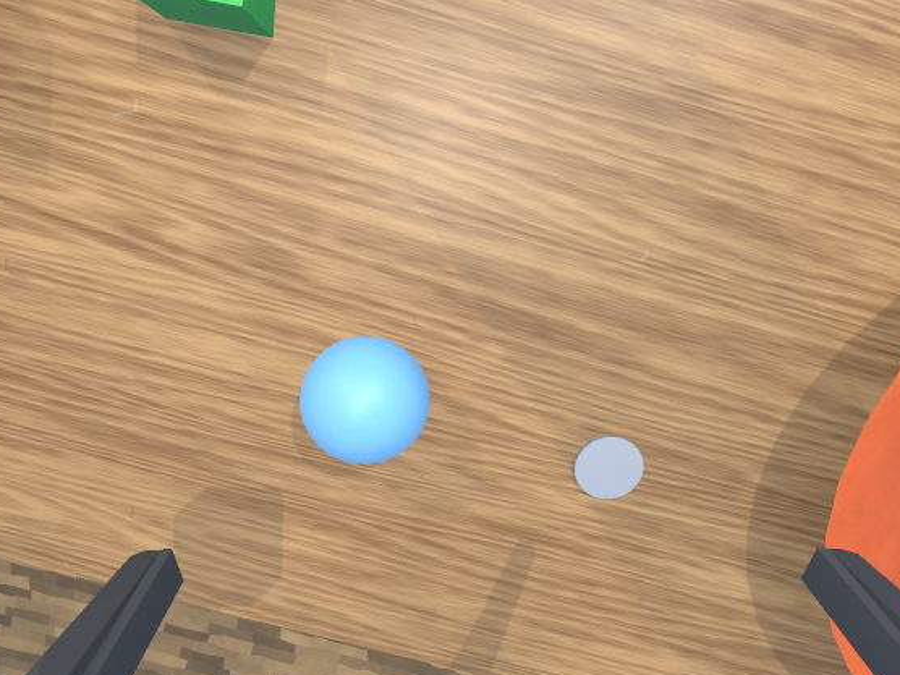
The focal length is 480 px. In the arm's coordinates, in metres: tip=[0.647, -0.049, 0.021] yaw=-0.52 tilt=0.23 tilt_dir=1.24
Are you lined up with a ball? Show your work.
Ball: pixel (365, 400)
Where the gripper would land: (478, 392)
Error right in the picture ≈ -0.032 m
Error up in the picture ≈ 0.010 m
Picture right, in the arm's axes = (cos(yaw), sin(yaw)) = (cos(-0.52), sin(-0.52)) = (0.868, -0.497)
Picture up, in the arm's axes = (-sin(yaw), cos(yaw)) = (0.497, 0.868)
Move = error right × picture right + error up × picture up = -0.032 × (0.868, -0.497) + 0.010 × (0.497, 0.868) = (-0.023, 0.025) m
Target = tip + move = (0.647, -0.049) + (-0.023, 0.025) = (0.624, -0.024) m
Length of the move = √((-0.023)² + 0.025²) = 0.034 m
Lined up (within 0.02 m)? 0.034 ≥ 0.02, so no
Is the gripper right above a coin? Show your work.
Coin: pixel (609, 466)
Where the gripper would land: (478, 392)
Error right in the picture ≈ 0.049 m
Error up in the picture ≈ -0.026 m
Picture right, in the arm's axes = (cos(yaw), sin(yaw)) = (cos(-0.52), sin(-0.52)) = (0.868, -0.497)
Picture up, in the arm's axes = (-sin(yaw), cos(yaw)) = (0.497, 0.868)
Move = error right × picture right + error up × picture up = 0.049 × (0.868, -0.497) + (-0.026) × (0.497, 0.868) = (0.030, -0.047) m
Target = tip + move = (0.647, -0.049) + (0.030, -0.047) = (0.677, -0.096) m
Length of the move = √(0.030² + (-0.047)²) = 0.056 m
Lined up (within 0.02 m)? 0.056 ≥ 0.02, so no
